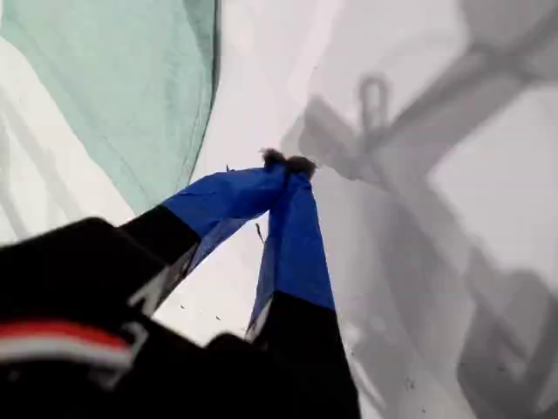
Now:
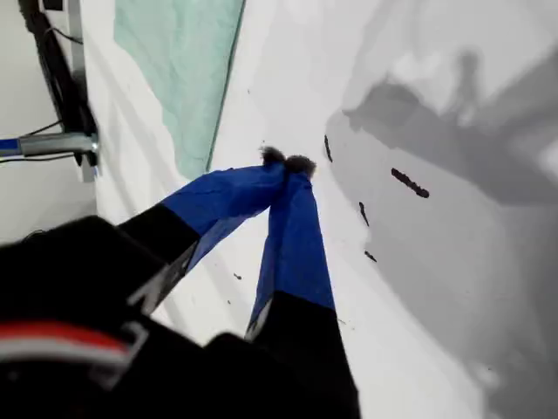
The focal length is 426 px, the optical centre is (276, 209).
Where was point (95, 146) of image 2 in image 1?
out of view
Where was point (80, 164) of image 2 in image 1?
out of view
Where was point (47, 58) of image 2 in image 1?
out of view
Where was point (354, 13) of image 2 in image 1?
[252, 65]
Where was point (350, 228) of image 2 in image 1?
[252, 240]
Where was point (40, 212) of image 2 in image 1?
out of view
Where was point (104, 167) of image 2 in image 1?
out of view
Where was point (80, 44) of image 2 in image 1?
out of view
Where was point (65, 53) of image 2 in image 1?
out of view
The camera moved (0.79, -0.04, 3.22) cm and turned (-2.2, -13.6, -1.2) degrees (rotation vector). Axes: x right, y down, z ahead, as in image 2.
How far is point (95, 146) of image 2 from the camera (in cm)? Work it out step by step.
Match in image 1: out of view, so can't triangulate
Depth by eye ≈ 61.8 cm
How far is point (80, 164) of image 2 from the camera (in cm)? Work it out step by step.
Match in image 1: out of view, so can't triangulate
Depth by eye ≈ 72.7 cm
